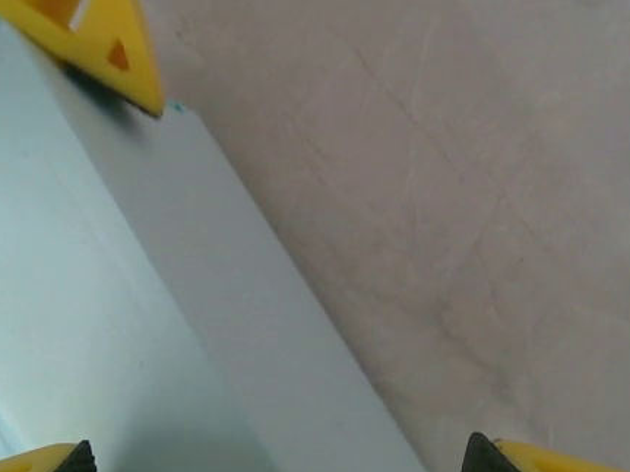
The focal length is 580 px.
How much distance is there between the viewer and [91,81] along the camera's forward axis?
0.383ft

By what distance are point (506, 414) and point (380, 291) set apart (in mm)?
57

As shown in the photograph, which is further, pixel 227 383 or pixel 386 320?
pixel 386 320

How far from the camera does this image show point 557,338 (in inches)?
7.39

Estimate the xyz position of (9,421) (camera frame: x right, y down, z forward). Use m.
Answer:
(-0.053, 0.032, 0.094)

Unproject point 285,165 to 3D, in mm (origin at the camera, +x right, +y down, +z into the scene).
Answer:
(-11, -25, 206)

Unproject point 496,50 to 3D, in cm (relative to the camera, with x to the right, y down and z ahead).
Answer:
(5.8, -6.0, 19.2)

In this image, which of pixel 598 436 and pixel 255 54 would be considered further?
pixel 255 54

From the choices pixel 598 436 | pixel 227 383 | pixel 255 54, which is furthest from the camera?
pixel 255 54

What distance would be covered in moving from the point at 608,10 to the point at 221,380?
16.9 cm

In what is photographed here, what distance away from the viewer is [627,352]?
7.24 inches

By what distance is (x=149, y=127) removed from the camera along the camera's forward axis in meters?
0.138

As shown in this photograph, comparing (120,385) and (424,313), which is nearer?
(120,385)

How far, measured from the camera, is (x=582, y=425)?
186 mm

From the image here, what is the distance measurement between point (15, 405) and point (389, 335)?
0.129 m

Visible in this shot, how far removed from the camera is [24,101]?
9.7 centimetres

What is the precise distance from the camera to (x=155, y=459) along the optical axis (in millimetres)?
92

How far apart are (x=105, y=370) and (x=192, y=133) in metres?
0.101

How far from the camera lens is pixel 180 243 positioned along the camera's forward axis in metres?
0.112

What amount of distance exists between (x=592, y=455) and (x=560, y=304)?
4.9cm

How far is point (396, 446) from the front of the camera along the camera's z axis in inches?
6.99

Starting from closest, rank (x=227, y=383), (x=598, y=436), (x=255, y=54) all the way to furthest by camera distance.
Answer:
(x=227, y=383)
(x=598, y=436)
(x=255, y=54)

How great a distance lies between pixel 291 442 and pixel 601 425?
0.128 meters
